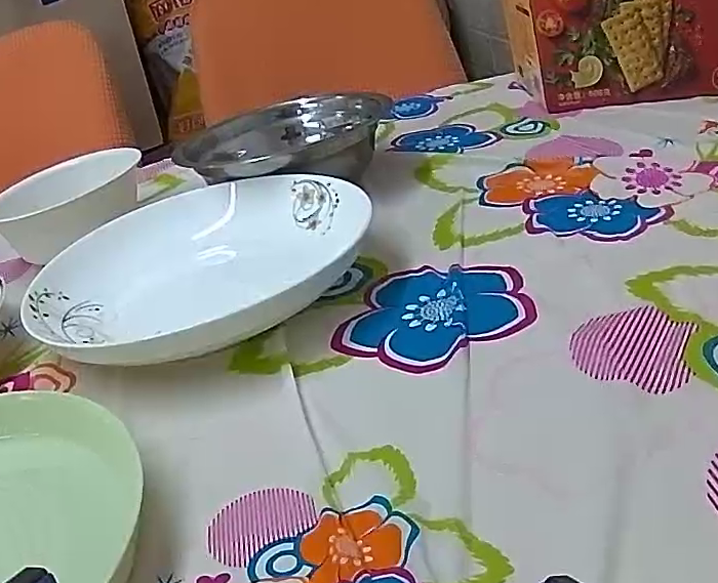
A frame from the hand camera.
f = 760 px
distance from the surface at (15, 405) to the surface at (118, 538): 3.7 inches
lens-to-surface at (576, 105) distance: 22.0 inches
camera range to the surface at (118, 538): 9.4 inches
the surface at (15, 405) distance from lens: 11.7 inches
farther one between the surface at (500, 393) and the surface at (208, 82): the surface at (208, 82)
